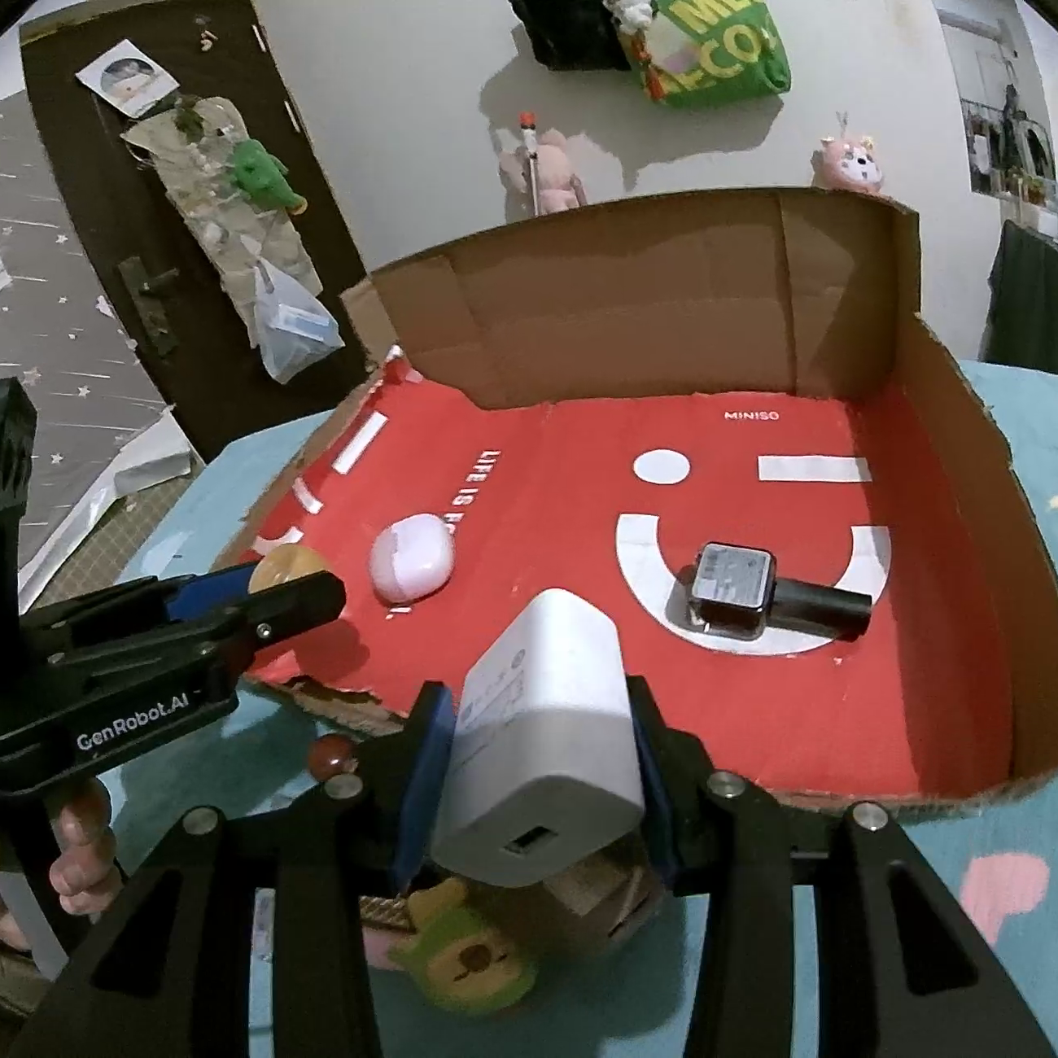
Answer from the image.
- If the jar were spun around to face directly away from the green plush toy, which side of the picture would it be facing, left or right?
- Left
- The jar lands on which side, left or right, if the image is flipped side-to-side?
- Right
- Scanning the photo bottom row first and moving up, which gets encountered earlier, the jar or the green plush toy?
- The green plush toy
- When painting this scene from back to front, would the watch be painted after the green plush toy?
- No
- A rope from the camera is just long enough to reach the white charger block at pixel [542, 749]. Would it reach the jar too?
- No
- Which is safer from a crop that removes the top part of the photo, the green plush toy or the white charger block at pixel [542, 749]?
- The green plush toy
